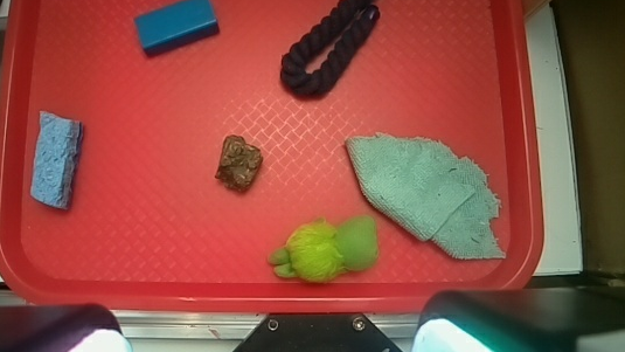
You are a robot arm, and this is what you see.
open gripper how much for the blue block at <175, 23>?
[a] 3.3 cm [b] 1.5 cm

a

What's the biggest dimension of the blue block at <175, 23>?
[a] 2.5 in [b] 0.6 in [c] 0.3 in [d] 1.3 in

a

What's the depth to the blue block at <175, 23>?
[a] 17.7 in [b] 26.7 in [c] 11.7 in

c

